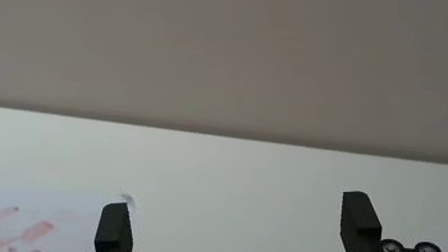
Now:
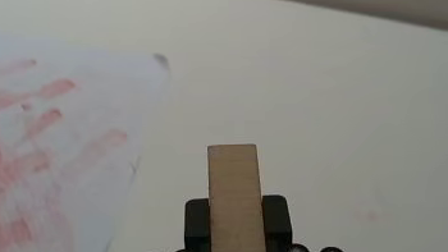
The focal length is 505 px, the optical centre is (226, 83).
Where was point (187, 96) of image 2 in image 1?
[150, 229]
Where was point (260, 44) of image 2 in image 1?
[210, 178]
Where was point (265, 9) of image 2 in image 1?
[213, 147]
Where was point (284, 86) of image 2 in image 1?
[232, 213]
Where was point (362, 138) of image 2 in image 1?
out of view
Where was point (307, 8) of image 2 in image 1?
[249, 143]
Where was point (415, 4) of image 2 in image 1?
[337, 134]
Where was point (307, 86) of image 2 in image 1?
[252, 212]
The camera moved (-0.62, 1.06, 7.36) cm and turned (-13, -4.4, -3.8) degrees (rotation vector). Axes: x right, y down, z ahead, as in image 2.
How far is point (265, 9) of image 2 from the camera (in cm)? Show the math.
In image 1: (213, 147)
Lens distortion: small
With the camera's turn undone = (213, 147) rotated by (13, 4.4, 3.8) degrees = (252, 32)
Disparity in y = 32 - 9 = 23 px
Pixels from centre = 32 - 83 = -51 px
Depth = (focal length · move down - pixels from centre · move ahead) / disparity = (505 · 1.06 - (-51) · 7.36) / 23 = (535.3 - (-375.36)) / 23 = 910.66 / 23 = 39.6 cm
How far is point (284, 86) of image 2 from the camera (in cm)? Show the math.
In image 1: (232, 213)
Lens distortion: small
With the camera's turn undone = (232, 213) rotated by (13, 4.4, 3.8) degrees = (266, 97)
Disparity in x = 266 - 284 = -18 px
Pixels from centre = 266 - 226 = 40 px
Depth = (focal length · move right - pixels from centre · move ahead) / disparity = (505 · (-0.62) - 40 · 7.36) / (-18) = (-313.1 - 294.4) / (-18) = -607.5 / (-18) = 33.8 cm
